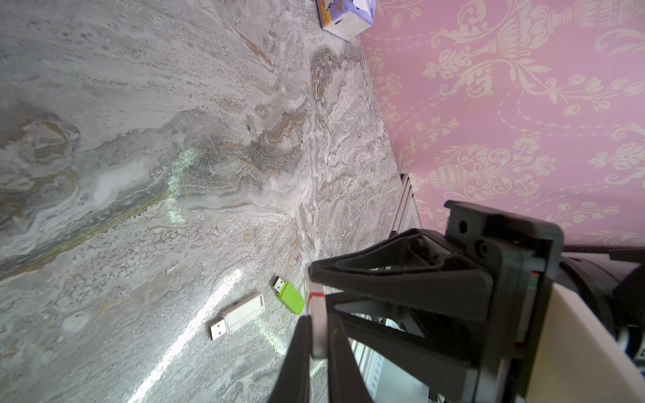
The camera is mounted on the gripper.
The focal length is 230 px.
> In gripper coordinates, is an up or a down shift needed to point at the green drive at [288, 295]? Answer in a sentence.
In the gripper's own frame, pointing straight at the green drive at [288, 295] requires the gripper to move down.
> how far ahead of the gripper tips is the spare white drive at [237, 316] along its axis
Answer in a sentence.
In the gripper's forward direction, the gap from the tips to the spare white drive at [237, 316] measures 7.4cm.
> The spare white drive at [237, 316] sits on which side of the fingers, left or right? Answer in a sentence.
To line up with the spare white drive at [237, 316], the gripper must shift left.
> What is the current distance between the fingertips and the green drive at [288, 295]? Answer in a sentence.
The green drive at [288, 295] lies roughly 17.1cm from the fingertips.
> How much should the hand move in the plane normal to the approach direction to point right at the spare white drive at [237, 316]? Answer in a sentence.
To line the gripper up with the spare white drive at [237, 316] in its own frame, it should move 7.4cm left and 9.2cm down.
